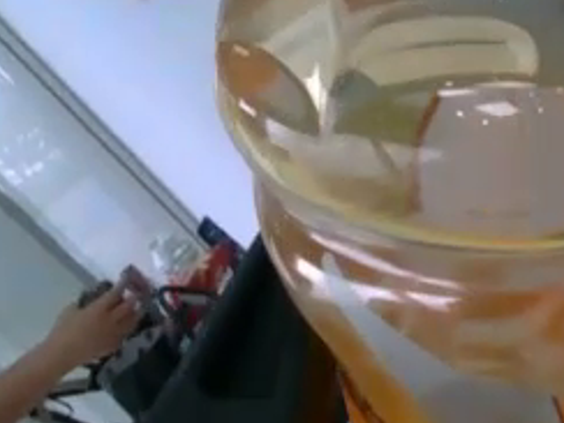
sensor-to-point at (144, 151) distance ... 416 centimetres
depth reading for the point at (100, 114) ... 413 centimetres
camera-to-point at (102, 49) distance ... 404 centimetres
the point at (26, 19) z-depth ... 401 centimetres
estimated 3D distance, the point at (26, 19) to the point at (100, 114) ... 56 centimetres
